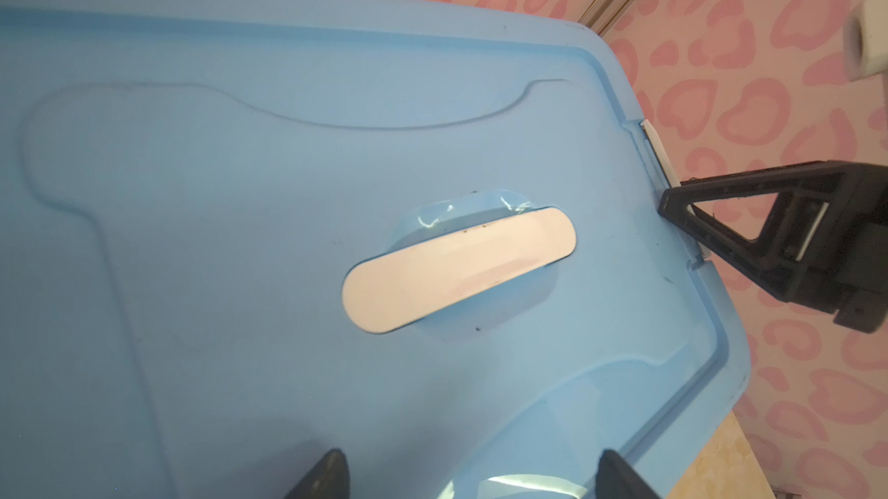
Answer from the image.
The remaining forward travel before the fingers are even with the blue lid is three centimetres.
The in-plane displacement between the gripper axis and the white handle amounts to zero centimetres to the left and three centimetres up.
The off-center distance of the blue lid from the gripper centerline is eight centimetres to the left.
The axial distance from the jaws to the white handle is six centimetres.
